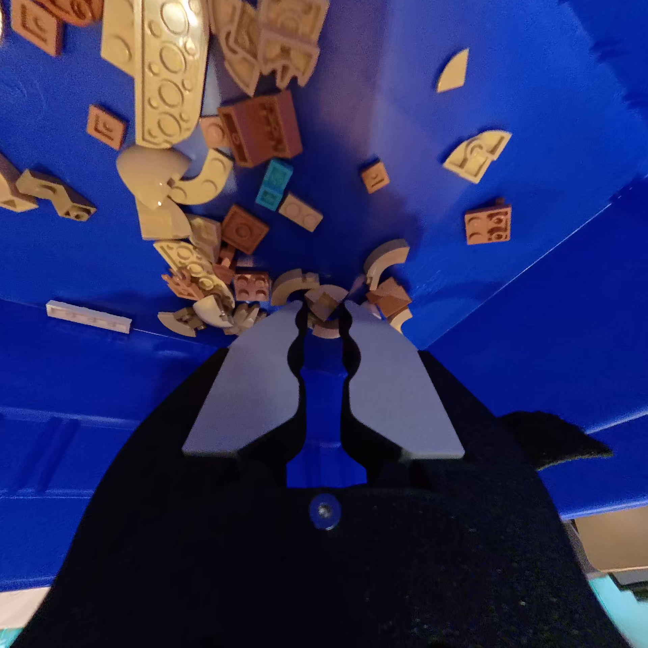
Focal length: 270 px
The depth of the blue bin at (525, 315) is 13.8 cm.
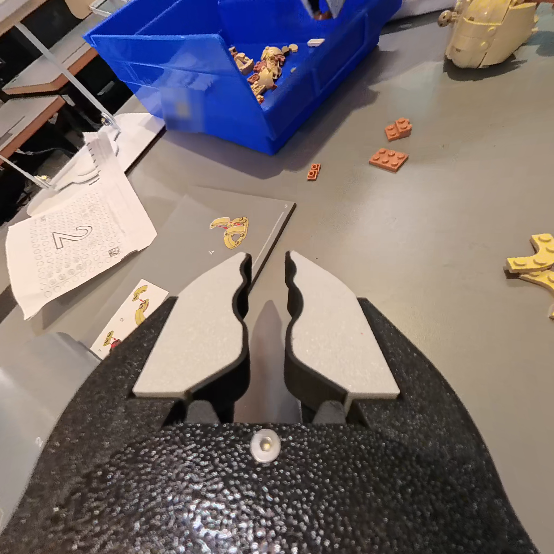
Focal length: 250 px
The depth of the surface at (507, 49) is 19.7 cm.
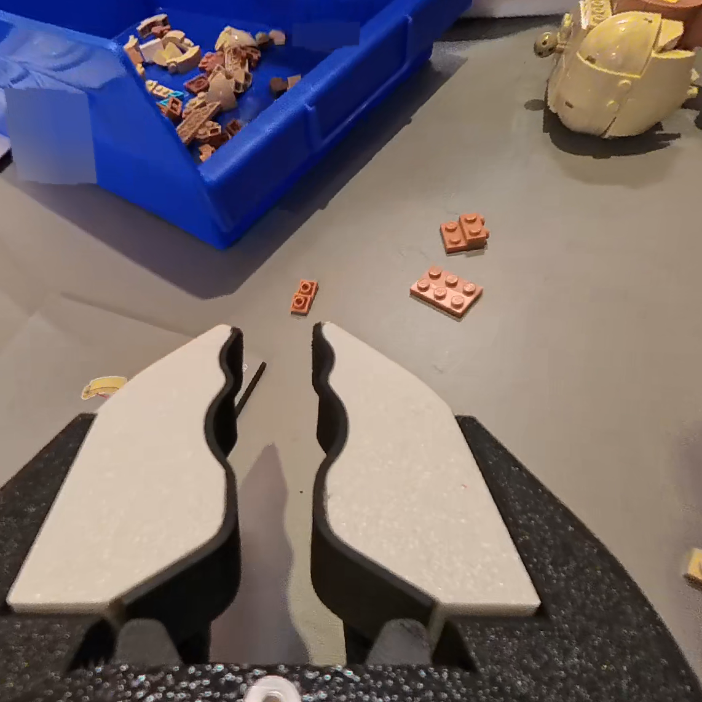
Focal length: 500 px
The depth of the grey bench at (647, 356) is 19.1 cm.
